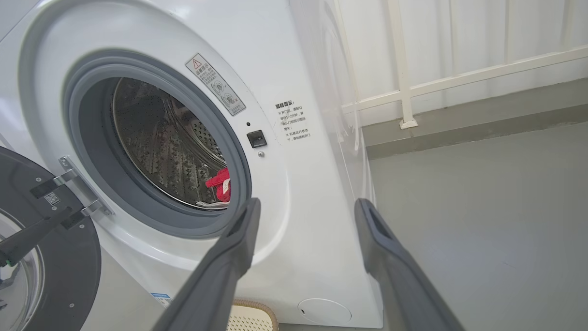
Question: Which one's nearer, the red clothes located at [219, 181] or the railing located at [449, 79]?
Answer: The red clothes, I think.

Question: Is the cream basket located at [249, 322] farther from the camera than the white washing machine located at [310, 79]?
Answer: yes

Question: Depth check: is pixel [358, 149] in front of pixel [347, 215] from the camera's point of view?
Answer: no

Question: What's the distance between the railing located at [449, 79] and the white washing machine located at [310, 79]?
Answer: It's about 88.3 cm.

